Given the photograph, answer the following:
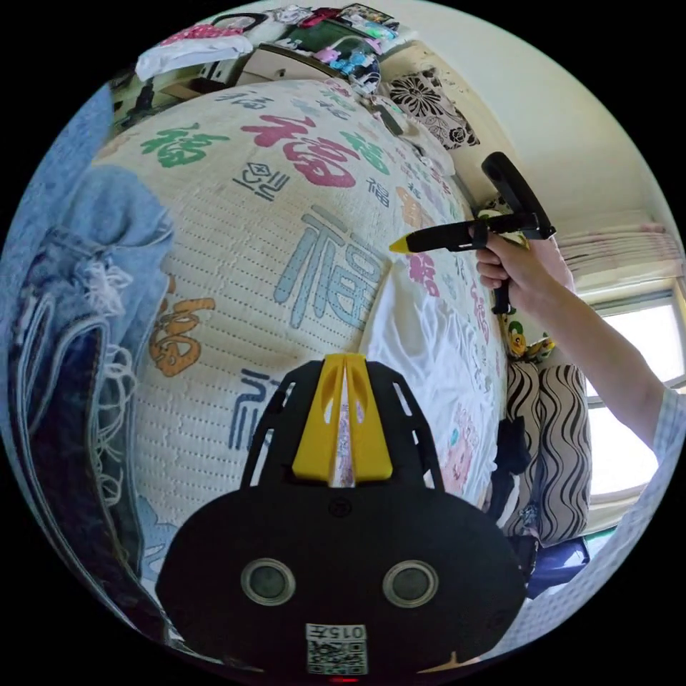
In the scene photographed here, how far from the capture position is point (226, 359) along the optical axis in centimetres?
13.6

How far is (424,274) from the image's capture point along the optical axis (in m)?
0.35

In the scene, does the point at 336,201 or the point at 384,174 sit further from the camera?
the point at 384,174

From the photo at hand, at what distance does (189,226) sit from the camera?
12.2cm

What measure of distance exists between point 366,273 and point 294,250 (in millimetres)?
102

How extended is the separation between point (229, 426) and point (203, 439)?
2.3 cm

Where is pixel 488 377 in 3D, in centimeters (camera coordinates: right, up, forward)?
(44.6, -8.5, 53.2)

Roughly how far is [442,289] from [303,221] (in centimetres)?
32.8

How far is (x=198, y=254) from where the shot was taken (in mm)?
127

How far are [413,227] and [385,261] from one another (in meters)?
0.18

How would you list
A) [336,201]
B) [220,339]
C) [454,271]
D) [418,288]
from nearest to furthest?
[220,339] < [336,201] < [418,288] < [454,271]

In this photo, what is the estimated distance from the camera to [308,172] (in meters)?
0.21

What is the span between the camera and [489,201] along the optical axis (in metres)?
1.06

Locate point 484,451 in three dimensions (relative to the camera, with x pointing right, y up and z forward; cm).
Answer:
(41.7, -30.4, 47.0)

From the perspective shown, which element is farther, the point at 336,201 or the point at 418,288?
the point at 418,288

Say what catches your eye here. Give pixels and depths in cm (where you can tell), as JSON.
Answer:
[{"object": "white t-shirt", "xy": [429, 357]}, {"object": "bed", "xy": [236, 236], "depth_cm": 14.9}]

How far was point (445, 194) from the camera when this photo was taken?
2.226ft

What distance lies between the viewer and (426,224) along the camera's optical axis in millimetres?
428
